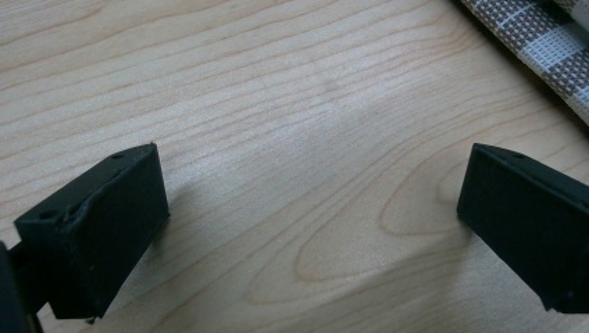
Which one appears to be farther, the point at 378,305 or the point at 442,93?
the point at 442,93

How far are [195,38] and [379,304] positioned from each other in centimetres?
11.6

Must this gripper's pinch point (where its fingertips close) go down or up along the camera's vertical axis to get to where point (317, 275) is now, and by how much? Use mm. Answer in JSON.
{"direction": "down", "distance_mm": 26}

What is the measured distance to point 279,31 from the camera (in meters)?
0.122

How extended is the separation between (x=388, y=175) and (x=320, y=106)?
3.4cm

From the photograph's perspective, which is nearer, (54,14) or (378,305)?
(378,305)

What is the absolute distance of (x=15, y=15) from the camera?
0.399 ft

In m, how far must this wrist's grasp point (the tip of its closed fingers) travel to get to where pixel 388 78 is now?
0.048

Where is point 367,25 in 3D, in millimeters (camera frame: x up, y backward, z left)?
(59, -125, -31)

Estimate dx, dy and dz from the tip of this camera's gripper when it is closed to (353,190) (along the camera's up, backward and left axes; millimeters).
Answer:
(-1, 14, -9)

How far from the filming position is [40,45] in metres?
0.116

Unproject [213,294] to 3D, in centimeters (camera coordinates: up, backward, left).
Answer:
(-3.7, -8.5, 2.3)

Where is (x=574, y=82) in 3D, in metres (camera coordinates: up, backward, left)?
(0.028, -0.101, -0.095)

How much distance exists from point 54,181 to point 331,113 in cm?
9.4

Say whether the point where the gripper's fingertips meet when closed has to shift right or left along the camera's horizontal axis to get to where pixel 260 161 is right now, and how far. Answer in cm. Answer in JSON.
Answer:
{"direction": "left", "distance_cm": 2.2}

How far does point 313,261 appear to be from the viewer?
90 millimetres

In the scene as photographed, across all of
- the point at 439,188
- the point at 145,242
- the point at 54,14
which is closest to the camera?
the point at 145,242

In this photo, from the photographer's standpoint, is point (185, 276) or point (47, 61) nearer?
point (185, 276)

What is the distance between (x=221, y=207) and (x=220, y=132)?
2.7 centimetres

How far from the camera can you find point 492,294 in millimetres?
87

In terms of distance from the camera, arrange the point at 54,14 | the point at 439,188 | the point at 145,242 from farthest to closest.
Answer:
the point at 54,14 > the point at 439,188 > the point at 145,242

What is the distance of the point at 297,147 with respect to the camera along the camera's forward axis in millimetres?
103

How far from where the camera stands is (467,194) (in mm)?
83

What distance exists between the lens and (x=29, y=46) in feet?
0.380

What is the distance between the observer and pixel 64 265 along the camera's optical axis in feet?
0.171

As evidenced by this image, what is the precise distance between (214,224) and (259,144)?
0.098ft
